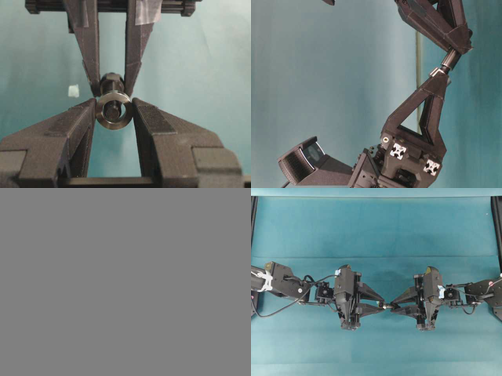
the point at (194, 50) distance from viewpoint (cm):
34.2
less depth (the small pale tape scrap located at (73, 91) vs the point at (139, 8)):
point at (139, 8)
the point at (153, 126)/the point at (70, 50) closer to camera:
point at (153, 126)
camera-nearest of the point at (195, 153) and the point at (111, 14):
point at (195, 153)
range the small pale tape scrap located at (73, 91) to the point at (153, 126) (cm):
19.5
the point at (240, 45) distance to camera (cm):
36.5
